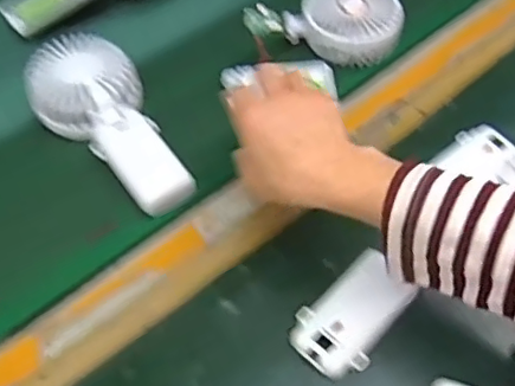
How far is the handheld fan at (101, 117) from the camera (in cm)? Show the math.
Edges: (59, 35), (154, 217)
Real span ≈ 16.6 cm
Span in pixels = √((154 − 59)² + (217 − 35)²) = 205 px
Focal length ≈ 660 px
Distance = focal length × real span / span in pixels = 660 × 16.6 / 205 = 53.4 cm
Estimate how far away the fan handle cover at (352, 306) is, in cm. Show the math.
Edges: (308, 363), (396, 276)
Real span ≈ 8.5 cm
Span in pixels = √((396 − 308)² + (363 − 276)²) = 124 px
Distance = focal length × real span / span in pixels = 660 × 8.5 / 124 = 45.2 cm
